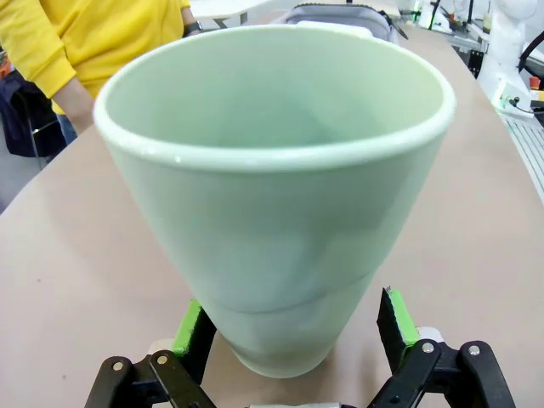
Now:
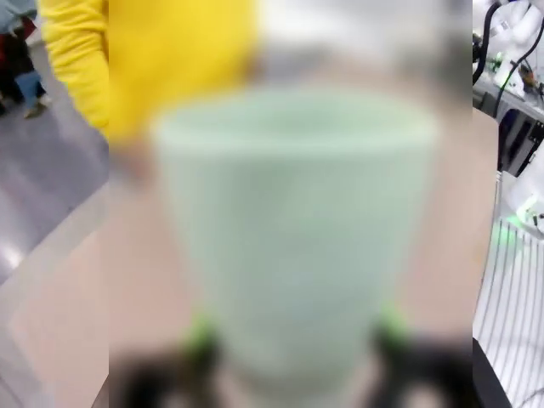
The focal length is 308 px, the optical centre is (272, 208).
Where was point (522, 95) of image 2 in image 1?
[450, 31]
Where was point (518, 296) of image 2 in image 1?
[532, 166]
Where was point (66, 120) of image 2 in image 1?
[5, 177]
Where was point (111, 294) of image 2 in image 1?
[61, 230]
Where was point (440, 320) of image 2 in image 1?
[494, 154]
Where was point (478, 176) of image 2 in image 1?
[447, 60]
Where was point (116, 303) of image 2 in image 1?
[69, 239]
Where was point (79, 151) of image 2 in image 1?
hidden
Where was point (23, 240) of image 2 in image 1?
out of view
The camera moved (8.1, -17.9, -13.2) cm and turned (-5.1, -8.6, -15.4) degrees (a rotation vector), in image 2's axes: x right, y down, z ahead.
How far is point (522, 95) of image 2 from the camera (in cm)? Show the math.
Same point in image 1: (450, 31)
Lens distortion: too large to triangulate
Depth ≈ 129.3 cm
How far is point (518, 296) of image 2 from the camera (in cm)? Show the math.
Same point in image 1: (532, 166)
Lens distortion: too large to triangulate
Depth ≈ 55.7 cm
